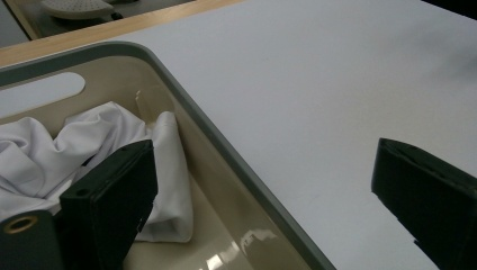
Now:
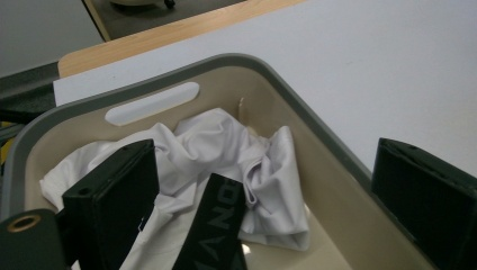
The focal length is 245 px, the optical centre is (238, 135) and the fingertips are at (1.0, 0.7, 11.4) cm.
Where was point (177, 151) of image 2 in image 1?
[42, 145]
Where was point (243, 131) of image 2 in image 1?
[140, 124]
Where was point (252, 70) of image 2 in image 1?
[139, 59]
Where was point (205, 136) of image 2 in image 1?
[79, 127]
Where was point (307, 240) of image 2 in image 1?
[187, 228]
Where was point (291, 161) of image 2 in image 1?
[166, 143]
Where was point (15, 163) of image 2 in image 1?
out of view
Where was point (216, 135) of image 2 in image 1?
[91, 125]
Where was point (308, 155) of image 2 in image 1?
[191, 138]
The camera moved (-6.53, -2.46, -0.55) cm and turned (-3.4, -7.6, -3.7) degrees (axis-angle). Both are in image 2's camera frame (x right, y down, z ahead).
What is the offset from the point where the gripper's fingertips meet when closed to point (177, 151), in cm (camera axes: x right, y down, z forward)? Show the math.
In image 1: (42, 145)
Lens distortion: small
With the camera's turn undone = (42, 145) rotated by (3.4, 7.6, 3.7) degrees = (91, 120)
Shift in x = 91 - 177 = -86 px
Pixels from centre = 91 - 238 = -147 px
Depth = (focal length * move right - pixels from centre * move ahead) / shift = (245 * (-6.53) - (-147) * (-0.55)) / (-86) = (-1599.85 - 80.85) / (-86) = -1680.7 / (-86) = 19.5 cm
Right of the camera = (x - centre x) * depth / focal length = (177 - 238) * 19.5 / 245 = -4.9 cm
Down from the camera = (y - centre y) * depth / focal length = (151 - 135) * 19.5 / 245 = 1.3 cm
From the fingertips = (right, down, depth) - fingertips = (-4.9, 1.3, 19.5) - (1.0, 0.7, 11.4) = (-5.9, 0.6, 8.1) cm
Between the fingers? no
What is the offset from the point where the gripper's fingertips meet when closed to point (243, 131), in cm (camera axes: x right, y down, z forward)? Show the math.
In image 1: (140, 124)
Lens distortion: small
With the camera's turn undone = (140, 124) rotated by (3.4, 7.6, 3.7) degrees = (177, 105)
Shift in x = 177 - 243 = -66 px
Pixels from centre = 177 - 238 = -61 px
Depth = (focal length * move right - pixels from centre * move ahead) / shift = (245 * (-6.53) - (-61) * (-0.55)) / (-66) = (-1599.85 - 33.55) / (-66) = -1633.4 / (-66) = 24.7 cm
Right of the camera = (x - centre x) * depth / focal length = (243 - 238) * 24.7 / 245 = 0.5 cm
Down from the camera = (y - centre y) * depth / focal length = (131 - 135) * 24.7 / 245 = -0.4 cm
From the fingertips = (right, down, depth) - fingertips = (0.5, -0.4, 24.7) - (1.0, 0.7, 11.4) = (-0.5, -1.1, 13.3) cm
Between the fingers? no
